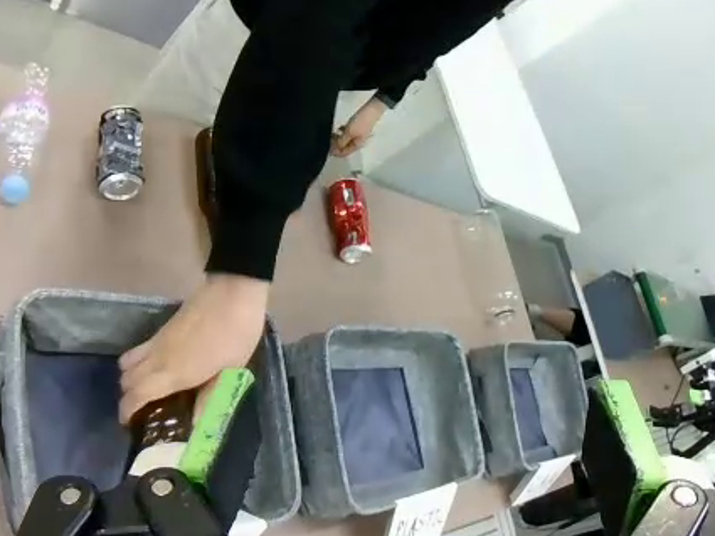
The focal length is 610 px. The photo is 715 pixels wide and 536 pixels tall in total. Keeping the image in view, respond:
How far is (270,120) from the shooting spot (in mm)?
528

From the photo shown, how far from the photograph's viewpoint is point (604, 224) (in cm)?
356.3

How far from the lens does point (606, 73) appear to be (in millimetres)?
2465

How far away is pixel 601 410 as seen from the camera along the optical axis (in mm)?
124

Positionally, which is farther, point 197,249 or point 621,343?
point 621,343

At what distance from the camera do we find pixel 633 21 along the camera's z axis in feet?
7.179

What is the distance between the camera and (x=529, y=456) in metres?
1.074

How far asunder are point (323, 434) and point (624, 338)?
1618 millimetres

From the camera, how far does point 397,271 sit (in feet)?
3.403

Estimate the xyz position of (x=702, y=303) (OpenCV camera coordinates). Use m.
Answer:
(1.793, 0.203, 2.832)

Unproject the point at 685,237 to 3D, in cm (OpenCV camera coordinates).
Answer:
(191.0, -16.0, 320.5)

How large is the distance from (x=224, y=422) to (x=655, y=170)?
3568mm

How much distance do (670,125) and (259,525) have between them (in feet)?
9.859

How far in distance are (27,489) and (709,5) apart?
2.747 m

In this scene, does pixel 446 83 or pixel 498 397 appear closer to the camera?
pixel 498 397

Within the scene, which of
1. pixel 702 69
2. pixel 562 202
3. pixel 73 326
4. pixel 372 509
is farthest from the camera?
pixel 702 69

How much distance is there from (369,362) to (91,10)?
5.605 ft

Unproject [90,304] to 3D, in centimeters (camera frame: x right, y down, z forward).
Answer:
(-23.3, 3.4, 49.7)

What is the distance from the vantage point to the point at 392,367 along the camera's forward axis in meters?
0.896

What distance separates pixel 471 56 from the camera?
177.9 centimetres

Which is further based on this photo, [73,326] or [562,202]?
[562,202]

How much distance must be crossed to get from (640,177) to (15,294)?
3.373 m

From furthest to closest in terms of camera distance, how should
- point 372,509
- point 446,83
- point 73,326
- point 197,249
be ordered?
point 446,83
point 197,249
point 372,509
point 73,326
